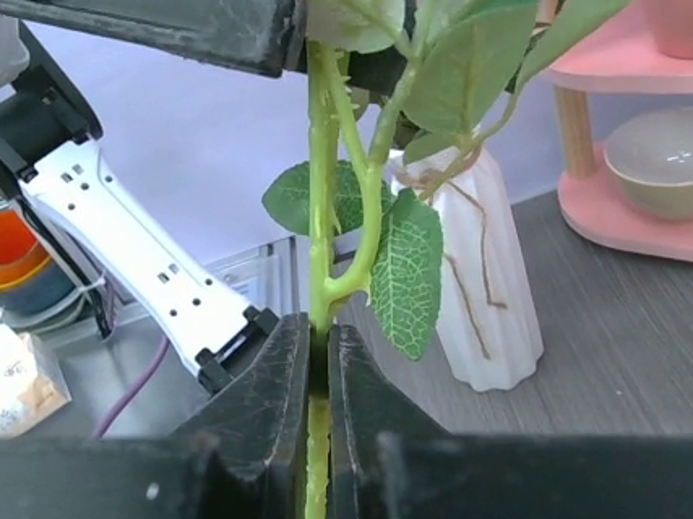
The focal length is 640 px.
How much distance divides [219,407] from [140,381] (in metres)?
0.65

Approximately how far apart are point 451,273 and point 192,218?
17.09 inches

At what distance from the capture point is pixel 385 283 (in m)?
0.16

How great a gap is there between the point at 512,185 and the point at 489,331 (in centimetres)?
29.6

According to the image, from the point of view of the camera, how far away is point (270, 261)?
0.78 m

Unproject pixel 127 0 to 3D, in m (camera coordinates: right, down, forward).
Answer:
(-0.044, -0.052, 0.126)

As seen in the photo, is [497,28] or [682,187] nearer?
[497,28]

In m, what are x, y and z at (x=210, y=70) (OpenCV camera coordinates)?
(-0.145, -0.201, 0.671)

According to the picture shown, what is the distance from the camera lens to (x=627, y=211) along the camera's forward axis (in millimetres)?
592

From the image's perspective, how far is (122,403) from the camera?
0.68 metres

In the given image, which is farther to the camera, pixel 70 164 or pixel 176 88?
pixel 176 88

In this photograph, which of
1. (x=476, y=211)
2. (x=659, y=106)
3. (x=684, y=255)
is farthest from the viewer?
(x=659, y=106)

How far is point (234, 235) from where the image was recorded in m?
0.81

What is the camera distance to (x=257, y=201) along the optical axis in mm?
777

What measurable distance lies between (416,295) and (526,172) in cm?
61.1

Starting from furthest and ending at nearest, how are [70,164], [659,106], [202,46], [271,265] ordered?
1. [271,265]
2. [659,106]
3. [70,164]
4. [202,46]

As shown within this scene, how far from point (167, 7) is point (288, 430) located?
8.2 centimetres

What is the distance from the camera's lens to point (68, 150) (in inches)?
18.48

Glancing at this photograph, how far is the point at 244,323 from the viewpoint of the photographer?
1.525 feet

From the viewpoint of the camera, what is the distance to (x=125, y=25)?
0.13 m

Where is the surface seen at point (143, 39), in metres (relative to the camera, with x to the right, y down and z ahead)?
(-0.040, -0.043, 0.124)

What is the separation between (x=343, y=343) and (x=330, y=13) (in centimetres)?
6.2
